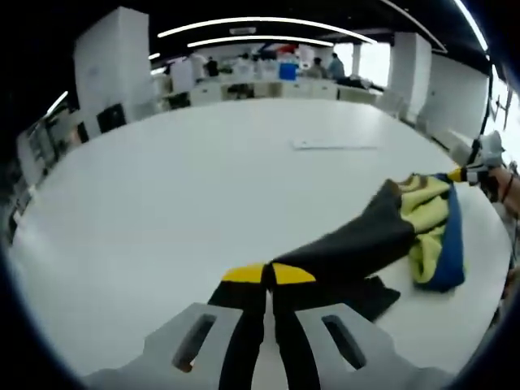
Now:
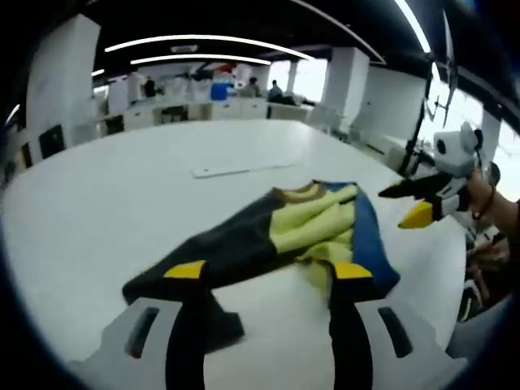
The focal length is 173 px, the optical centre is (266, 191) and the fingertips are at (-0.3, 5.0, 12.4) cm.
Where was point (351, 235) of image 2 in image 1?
[443, 230]
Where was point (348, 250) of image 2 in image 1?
[439, 244]
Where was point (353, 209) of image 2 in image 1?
[447, 203]
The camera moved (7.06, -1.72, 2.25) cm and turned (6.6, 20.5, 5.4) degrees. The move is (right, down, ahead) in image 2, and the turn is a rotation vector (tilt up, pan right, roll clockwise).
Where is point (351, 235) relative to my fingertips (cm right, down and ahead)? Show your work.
Same point in image 1: (443, 230)
Lens distortion: too large to triangulate
Depth by eye ≈ 21.5 cm
Right of the camera ≈ 11.9 cm
Down from the camera ≈ 6.1 cm
Offset = (right, down, depth) - fingertips = (11.9, 6.1, 21.5) - (-0.3, 5.0, 12.4) = (12.2, 1.1, 9.1) cm
Between the fingers? no
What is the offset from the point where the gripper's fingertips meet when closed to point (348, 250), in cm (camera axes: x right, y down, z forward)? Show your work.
Same point in image 1: (439, 244)
Lens distortion: too large to triangulate
Depth by eye ≈ 17.7 cm
Right of the camera ≈ 9.7 cm
Down from the camera ≈ 6.9 cm
Offset = (right, down, depth) - fingertips = (9.7, 6.9, 17.7) - (-0.3, 5.0, 12.4) = (10.0, 1.9, 5.3) cm
Between the fingers? no
